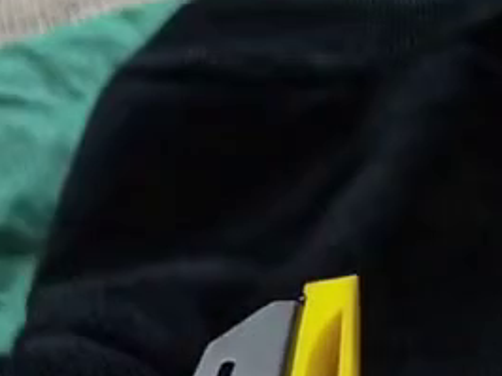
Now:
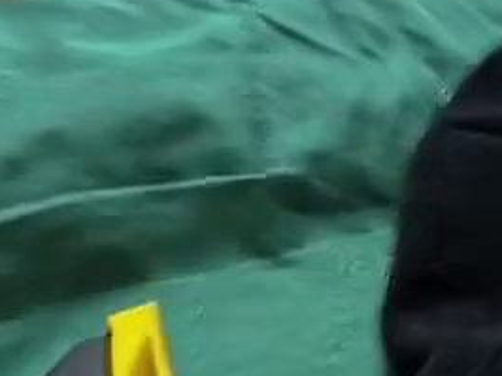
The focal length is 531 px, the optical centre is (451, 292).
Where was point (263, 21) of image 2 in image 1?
out of view
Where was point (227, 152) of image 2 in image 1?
out of view
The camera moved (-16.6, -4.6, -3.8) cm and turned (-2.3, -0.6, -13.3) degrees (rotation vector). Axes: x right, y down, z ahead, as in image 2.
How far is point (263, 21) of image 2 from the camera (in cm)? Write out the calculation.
Match in image 1: out of view, so can't triangulate
Estimated depth ≈ 30.9 cm
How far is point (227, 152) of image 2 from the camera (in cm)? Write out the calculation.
Match in image 1: out of view, so can't triangulate
Estimated depth ≈ 27.1 cm
